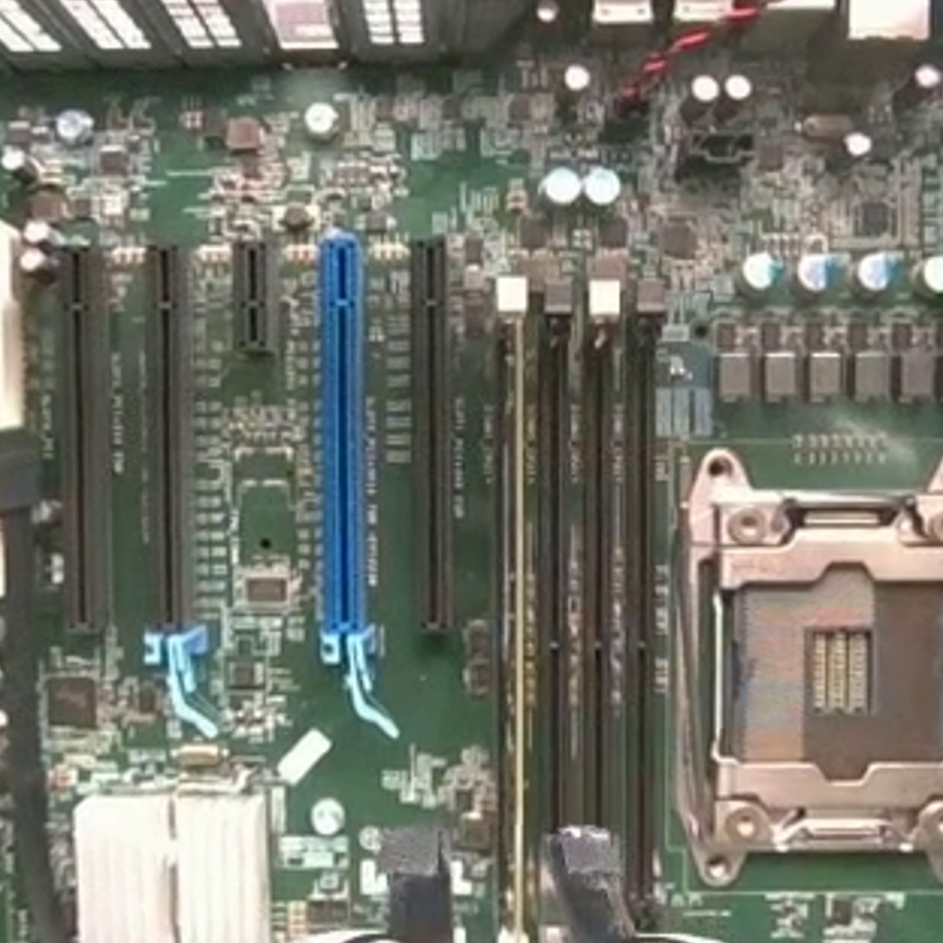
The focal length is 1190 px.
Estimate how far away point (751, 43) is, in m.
0.27
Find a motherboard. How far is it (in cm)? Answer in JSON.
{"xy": [542, 439], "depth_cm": 28.3}
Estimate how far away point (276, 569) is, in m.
0.29
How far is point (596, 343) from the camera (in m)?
0.28
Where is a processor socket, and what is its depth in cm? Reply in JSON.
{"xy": [838, 615], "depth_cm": 28.1}
